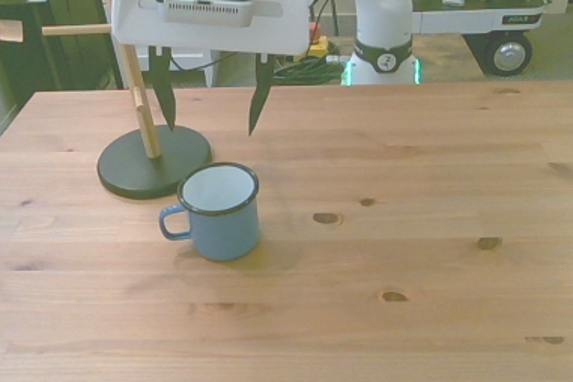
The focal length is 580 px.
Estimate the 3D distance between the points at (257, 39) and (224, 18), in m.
0.039
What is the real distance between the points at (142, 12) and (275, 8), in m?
0.133
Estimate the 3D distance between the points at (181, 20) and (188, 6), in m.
0.016
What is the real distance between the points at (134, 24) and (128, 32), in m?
0.010
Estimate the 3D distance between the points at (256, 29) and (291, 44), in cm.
3.8
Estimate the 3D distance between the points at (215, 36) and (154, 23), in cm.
6.2
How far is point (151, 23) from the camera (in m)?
0.581
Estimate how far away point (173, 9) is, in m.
0.575
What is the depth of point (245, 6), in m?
0.577
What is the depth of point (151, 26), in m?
0.582
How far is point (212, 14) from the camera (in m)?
0.578
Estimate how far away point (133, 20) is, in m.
0.579
